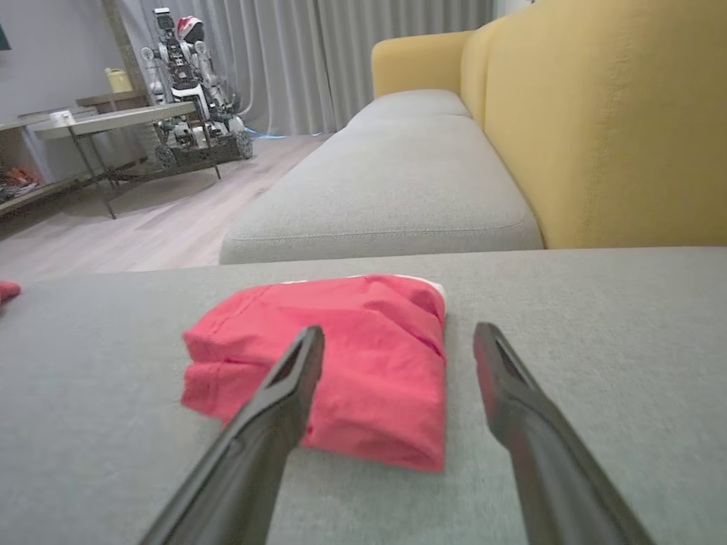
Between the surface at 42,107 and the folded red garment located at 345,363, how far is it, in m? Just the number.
3.38
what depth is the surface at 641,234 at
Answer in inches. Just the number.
19
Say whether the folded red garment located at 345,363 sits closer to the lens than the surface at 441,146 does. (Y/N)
Y
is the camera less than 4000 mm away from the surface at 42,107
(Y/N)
Y
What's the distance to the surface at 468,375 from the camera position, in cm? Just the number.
24
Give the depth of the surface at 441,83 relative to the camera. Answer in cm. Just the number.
259
